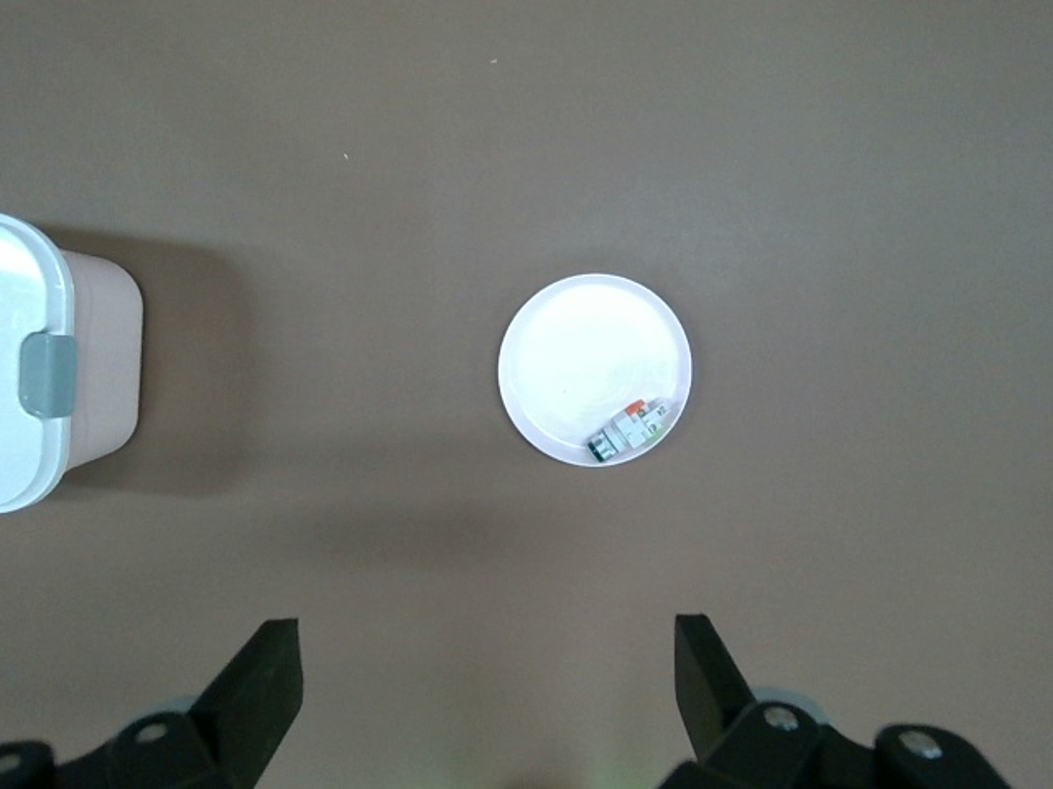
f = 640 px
1. width of the plate, in cm? Answer in JSON.
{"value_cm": 18.6}
2. Please tell me the depth of the plate as seen from the camera. Measure in cm. Answer in JSON.
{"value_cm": 62.6}
